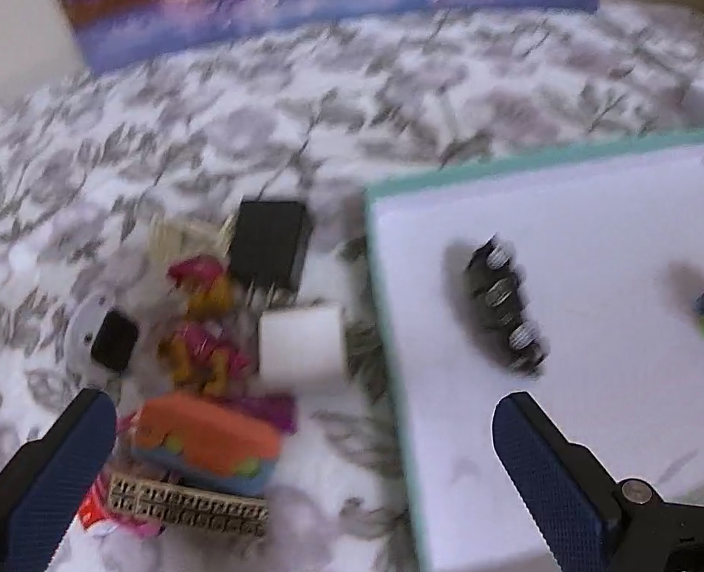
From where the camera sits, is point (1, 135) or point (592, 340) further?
point (1, 135)

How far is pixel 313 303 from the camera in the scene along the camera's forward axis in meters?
0.262

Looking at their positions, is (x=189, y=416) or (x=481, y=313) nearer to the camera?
(x=189, y=416)

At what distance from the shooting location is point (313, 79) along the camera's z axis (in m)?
0.362

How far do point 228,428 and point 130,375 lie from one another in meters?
0.096

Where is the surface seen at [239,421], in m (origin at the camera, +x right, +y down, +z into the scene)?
(-0.051, 0.064, 0.203)

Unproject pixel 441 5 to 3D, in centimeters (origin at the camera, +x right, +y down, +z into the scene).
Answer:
(9.8, -27.7, 38.8)

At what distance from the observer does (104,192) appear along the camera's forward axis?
0.321 m

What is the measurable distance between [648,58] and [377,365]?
386 millimetres

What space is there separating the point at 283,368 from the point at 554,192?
0.199m

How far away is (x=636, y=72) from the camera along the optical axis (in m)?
0.320

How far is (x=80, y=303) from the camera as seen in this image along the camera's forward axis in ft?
0.933

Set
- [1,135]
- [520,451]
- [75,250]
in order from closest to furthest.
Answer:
[520,451] < [75,250] < [1,135]

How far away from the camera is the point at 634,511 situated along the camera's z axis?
0.063 m

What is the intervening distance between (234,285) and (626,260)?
0.795 feet

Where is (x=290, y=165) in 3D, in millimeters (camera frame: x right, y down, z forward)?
(-43, -85, 313)

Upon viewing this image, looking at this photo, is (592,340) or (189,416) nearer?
(189,416)

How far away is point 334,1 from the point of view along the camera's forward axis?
1.278 ft

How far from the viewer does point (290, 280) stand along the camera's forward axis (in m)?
0.250

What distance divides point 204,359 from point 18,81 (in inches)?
22.28

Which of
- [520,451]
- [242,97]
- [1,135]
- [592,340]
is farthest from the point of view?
[1,135]

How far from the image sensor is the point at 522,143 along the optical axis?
11.71 inches

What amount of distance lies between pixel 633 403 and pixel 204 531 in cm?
23.3
